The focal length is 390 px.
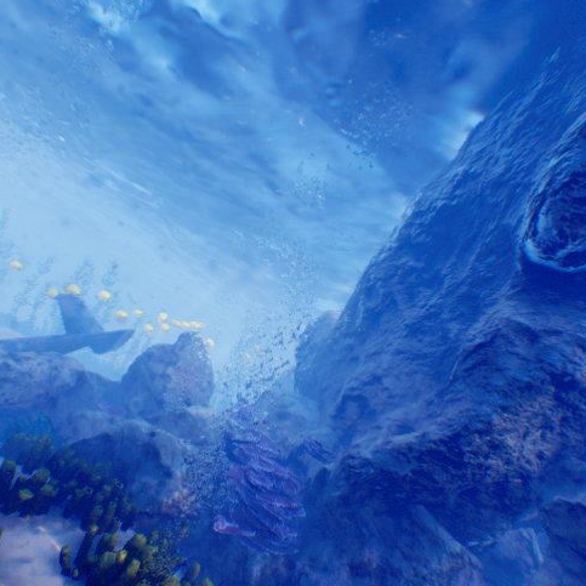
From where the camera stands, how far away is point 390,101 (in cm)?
1079

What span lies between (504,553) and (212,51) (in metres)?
14.3

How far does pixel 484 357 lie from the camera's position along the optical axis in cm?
662

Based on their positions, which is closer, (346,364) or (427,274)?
(427,274)

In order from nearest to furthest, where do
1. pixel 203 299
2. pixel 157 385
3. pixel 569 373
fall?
1. pixel 569 373
2. pixel 157 385
3. pixel 203 299

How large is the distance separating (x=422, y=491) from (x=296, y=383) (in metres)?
8.65

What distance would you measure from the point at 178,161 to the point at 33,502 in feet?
58.1

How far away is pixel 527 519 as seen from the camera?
7639mm

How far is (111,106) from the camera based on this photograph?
56.8 feet

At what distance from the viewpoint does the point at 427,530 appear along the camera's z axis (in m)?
6.34

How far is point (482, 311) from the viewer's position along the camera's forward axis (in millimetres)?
7626

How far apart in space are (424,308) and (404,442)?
13.4 feet

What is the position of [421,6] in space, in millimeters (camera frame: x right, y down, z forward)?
(2576, -5811, 8286)

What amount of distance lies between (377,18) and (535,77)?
351 cm

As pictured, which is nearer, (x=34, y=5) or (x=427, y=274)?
(x=427, y=274)

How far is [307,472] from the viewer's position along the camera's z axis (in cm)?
905

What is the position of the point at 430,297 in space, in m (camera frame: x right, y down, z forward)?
(3.31, 0.14, 9.74)

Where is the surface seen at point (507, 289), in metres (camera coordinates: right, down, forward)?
(3.89, -0.05, 7.38)

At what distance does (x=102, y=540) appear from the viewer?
4628 mm

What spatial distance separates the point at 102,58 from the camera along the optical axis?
14.3m

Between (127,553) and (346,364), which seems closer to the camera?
(127,553)

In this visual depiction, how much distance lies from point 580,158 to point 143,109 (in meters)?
16.1

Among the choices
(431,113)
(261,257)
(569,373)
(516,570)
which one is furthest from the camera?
(261,257)
